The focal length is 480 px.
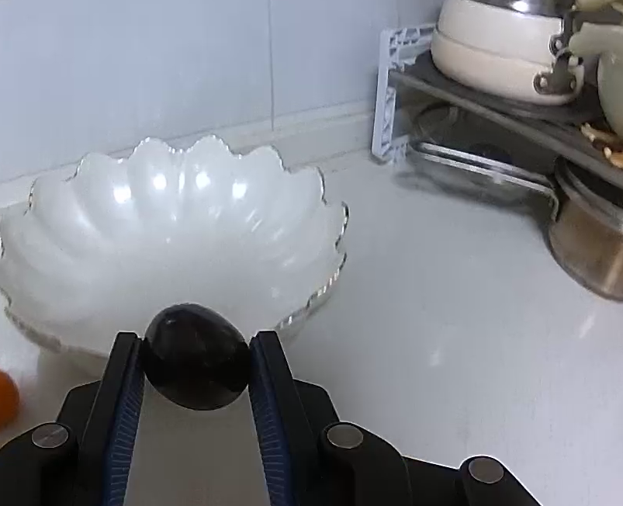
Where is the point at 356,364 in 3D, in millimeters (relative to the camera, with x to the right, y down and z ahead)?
(35, 81, 345)

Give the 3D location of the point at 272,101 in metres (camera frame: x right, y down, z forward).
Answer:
(-0.040, -0.170, 0.519)

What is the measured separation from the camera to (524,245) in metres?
0.468

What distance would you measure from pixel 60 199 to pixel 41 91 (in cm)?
10.6

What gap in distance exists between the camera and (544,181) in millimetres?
444

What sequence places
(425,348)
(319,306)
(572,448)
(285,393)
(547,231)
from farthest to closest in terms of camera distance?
(547,231), (319,306), (425,348), (572,448), (285,393)

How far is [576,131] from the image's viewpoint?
1.274 ft

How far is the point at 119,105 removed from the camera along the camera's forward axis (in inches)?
16.77

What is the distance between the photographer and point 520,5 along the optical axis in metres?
0.372

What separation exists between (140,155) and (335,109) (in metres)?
0.250

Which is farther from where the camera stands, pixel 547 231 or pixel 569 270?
pixel 547 231

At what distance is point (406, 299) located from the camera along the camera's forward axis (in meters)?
0.400

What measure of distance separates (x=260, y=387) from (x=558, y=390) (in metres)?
0.314

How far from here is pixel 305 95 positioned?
1.763ft

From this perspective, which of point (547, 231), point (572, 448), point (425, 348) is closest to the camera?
point (572, 448)

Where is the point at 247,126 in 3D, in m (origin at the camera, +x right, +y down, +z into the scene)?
(-0.069, -0.141, 0.520)

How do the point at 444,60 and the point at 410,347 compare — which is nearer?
the point at 410,347

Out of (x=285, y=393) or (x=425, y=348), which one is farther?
(x=425, y=348)

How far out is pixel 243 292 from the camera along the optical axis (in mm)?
383

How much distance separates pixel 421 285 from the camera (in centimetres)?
41.6

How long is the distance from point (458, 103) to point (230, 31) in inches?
9.45

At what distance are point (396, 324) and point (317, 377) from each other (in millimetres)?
82

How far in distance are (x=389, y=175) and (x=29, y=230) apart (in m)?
0.400
